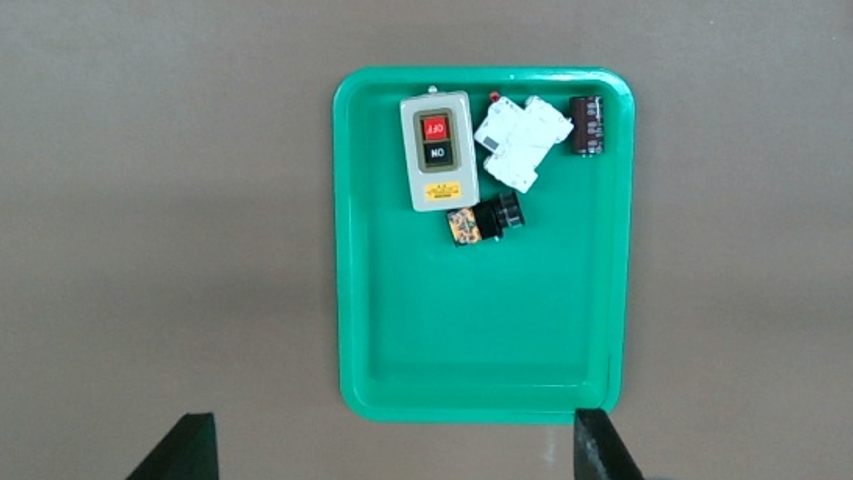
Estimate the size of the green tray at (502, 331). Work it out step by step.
Physical span: about 33.1 cm
Opposite edges: (484, 67), (484, 421)
Span in the image = 421 - 67 = 354 px
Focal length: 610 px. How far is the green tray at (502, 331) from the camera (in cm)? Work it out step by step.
Depth = focal length * physical span / span in the image = 610 * 33.1 / 354 = 57.0 cm
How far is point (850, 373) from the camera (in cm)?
58.4
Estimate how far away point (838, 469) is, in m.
0.600
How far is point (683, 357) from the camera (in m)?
0.586
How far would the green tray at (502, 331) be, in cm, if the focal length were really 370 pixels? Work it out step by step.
Depth = focal length * physical span / span in the image = 370 * 33.1 / 354 = 34.6 cm
